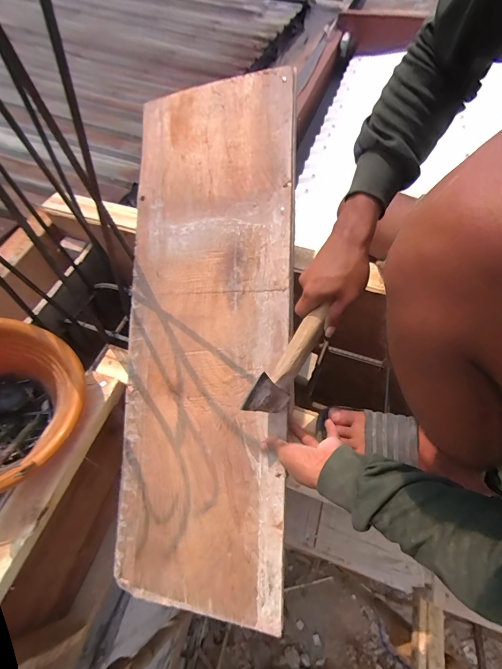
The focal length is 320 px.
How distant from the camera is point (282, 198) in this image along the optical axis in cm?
52.8

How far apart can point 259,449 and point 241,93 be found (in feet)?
1.964

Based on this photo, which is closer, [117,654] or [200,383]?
[200,383]

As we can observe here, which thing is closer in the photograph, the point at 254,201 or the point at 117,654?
the point at 254,201

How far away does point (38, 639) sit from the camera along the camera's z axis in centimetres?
66.9

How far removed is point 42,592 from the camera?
645 millimetres

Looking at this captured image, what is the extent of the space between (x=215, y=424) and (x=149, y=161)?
50.7 cm

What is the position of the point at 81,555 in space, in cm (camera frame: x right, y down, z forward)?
(-39.8, 51.7, 74.4)

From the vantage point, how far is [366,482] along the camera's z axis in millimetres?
341

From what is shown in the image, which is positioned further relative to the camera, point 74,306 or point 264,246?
point 74,306

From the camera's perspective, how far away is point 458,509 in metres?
0.293

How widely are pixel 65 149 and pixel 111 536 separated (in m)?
1.002

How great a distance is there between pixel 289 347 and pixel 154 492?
346 mm

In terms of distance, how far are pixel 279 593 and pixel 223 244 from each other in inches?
21.16

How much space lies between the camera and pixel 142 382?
1.879 ft

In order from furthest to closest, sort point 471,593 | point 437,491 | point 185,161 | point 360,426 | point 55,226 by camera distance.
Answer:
point 55,226
point 185,161
point 360,426
point 437,491
point 471,593

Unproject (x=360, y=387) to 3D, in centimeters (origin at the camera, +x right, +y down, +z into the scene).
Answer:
(32.8, 15.8, 95.2)

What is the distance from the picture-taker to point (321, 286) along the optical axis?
41.0 centimetres

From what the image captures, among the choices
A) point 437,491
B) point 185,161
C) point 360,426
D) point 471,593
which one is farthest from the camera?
point 185,161

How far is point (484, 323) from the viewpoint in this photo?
0.158 metres

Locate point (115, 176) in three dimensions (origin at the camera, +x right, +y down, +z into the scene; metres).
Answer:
(-0.842, -0.985, 1.979)

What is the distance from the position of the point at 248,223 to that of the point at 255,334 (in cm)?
19.0

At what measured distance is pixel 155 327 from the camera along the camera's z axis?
22.65 inches
